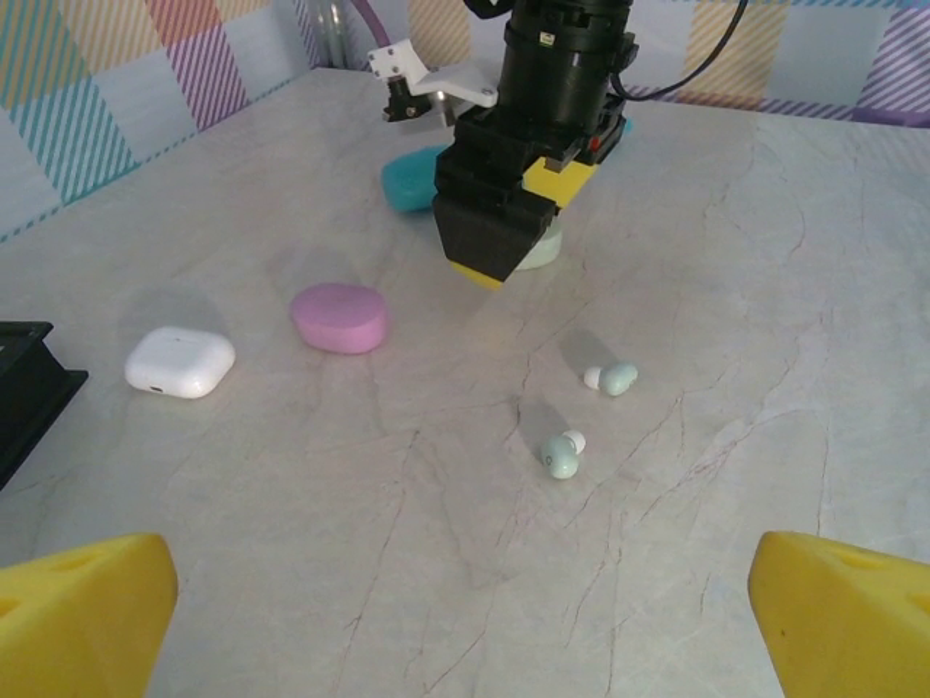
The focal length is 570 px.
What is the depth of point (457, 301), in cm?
37.3
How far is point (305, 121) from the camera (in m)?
0.618
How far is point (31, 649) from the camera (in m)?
0.065
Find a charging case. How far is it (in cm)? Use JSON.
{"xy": [179, 362], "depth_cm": 32.0}
